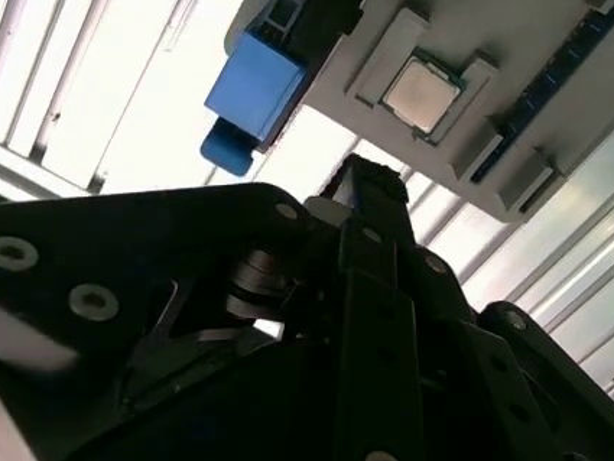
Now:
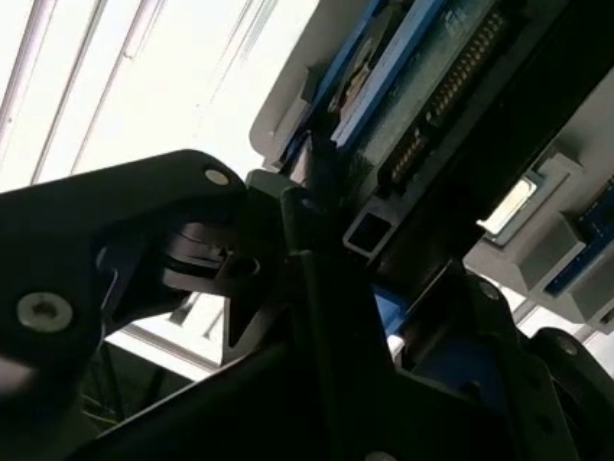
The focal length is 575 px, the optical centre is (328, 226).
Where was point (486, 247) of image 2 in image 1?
[421, 144]
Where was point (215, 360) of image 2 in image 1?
hidden
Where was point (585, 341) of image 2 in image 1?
[514, 242]
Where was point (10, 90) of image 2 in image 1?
[11, 6]
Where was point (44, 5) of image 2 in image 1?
out of view
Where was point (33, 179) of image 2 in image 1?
[30, 90]
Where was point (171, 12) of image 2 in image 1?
out of view
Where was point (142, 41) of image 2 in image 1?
out of view
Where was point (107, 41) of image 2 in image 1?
out of view
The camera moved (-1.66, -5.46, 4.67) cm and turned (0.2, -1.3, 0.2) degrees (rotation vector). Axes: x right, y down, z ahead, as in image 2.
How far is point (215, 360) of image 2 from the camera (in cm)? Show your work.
In image 1: hidden, so can't triangulate
Depth by eye ≈ 34.7 cm
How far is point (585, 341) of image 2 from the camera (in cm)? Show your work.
In image 1: (514, 242)
Lens distortion: small
Corrected for the turn = (514, 242) rotated by (-0.2, 1.3, -0.2) degrees = (529, 243)
Parallax in y = 243 - 341 = -98 px
Pixels from centre = 243 - 226 = 17 px
Depth = (focal length · move down - pixels from centre · move ahead) / parallax = (575 · (-5.46) - 17 · 4.67) / (-98) = (-3139.5 - 79.39) / (-98) = -3218.89 / (-98) = 32.8 cm
